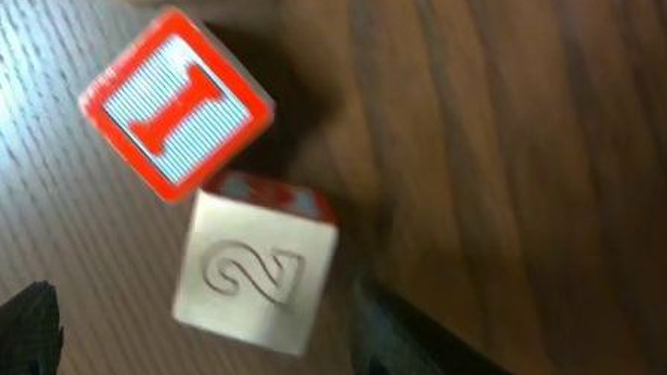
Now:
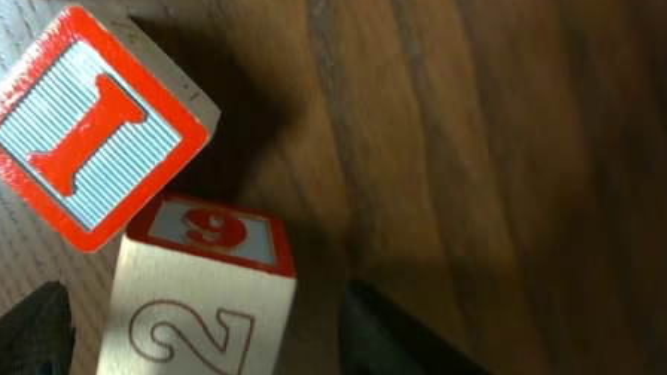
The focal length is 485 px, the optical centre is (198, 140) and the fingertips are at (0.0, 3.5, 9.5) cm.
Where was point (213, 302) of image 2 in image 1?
[270, 244]
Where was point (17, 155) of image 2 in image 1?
[119, 122]
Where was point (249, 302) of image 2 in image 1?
[299, 245]
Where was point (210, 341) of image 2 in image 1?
[267, 276]
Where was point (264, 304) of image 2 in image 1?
[311, 246]
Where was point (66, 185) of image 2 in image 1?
[157, 147]
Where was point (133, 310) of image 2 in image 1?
[205, 249]
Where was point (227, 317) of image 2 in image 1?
[281, 257]
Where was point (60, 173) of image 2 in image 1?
[152, 138]
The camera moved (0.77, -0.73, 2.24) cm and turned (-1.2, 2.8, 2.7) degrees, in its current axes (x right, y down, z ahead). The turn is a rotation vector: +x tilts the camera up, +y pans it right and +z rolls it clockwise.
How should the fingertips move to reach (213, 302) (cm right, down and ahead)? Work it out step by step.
Match in image 1: (270, 244)
Lens distortion: small
With the camera's turn undone = (270, 244) rotated by (1.2, -2.8, -2.7) degrees = (250, 230)
Parallax in y = 230 - 302 = -72 px
Pixels from centre = 230 - 140 = 90 px
Depth = (focal length · move down - pixels from centre · move ahead) / parallax = (485 · (-0.73) - 90 · 2.24) / (-72) = (-354.05 - 201.6) / (-72) = -555.65 / (-72) = 7.7 cm
Right of the camera = (x - centre x) · depth / focal length = (213 - 198) · 7.7 / 485 = 0.2 cm
Down from the camera = (y - centre y) · depth / focal length = (302 - 140) · 7.7 / 485 = 2.6 cm
Offset = (right, down, depth) - fingertips = (0.2, 2.6, 7.7) - (0.0, 3.5, 9.5) = (0.2, -0.9, -1.8) cm
If I closed now, would that point be between the fingertips? maybe
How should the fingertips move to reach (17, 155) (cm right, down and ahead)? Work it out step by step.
Match in image 1: (119, 122)
Lens distortion: small
With the camera's turn undone = (119, 122) rotated by (1.2, -2.8, -2.7) degrees = (93, 116)
Parallax in x = 93 - 17 = 76 px
Pixels from centre = 93 - 198 = -105 px
Depth = (focal length · move right - pixels from centre · move ahead) / parallax = (485 · 0.77 - (-105) · 2.24) / 76 = (373.45 - (-235.2)) / 76 = 608.65 / 76 = 8.0 cm
Right of the camera = (x - centre x) · depth / focal length = (17 - 198) · 8.0 / 485 = -3.0 cm
Down from the camera = (y - centre y) · depth / focal length = (155 - 140) · 8.0 / 485 = 0.2 cm
Offset = (right, down, depth) - fingertips = (-3.0, 0.2, 8.0) - (0.0, 3.5, 9.5) = (-3.0, -3.3, -1.5) cm
If I closed now, would that point be between the fingertips? no
